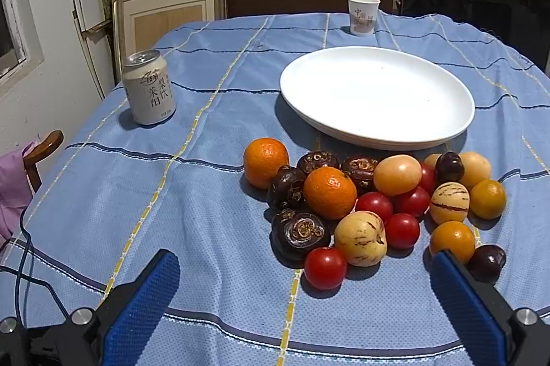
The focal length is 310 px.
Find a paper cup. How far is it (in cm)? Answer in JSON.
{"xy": [362, 7], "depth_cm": 58.3}
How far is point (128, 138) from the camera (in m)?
0.349
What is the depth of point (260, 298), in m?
0.203
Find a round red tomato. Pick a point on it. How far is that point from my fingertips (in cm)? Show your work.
Where the fingertips would meet: pixel (303, 247), depth: about 13.1 cm
Round red tomato: pixel (326, 265), depth: about 20.0 cm
Forward = object depth - fingertip depth = 20.0 - 13.1 = 6.9 cm
Right of the fingertips: about 1.5 cm
Down from the fingertips: about 3.1 cm
Straight-line distance = sqrt(forward^2 + right^2 + down^2) = sqrt(6.9^2 + 1.5^2 + 3.1^2) = 7.7 cm
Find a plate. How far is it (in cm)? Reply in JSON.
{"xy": [370, 96], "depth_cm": 40.7}
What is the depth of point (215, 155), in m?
0.324
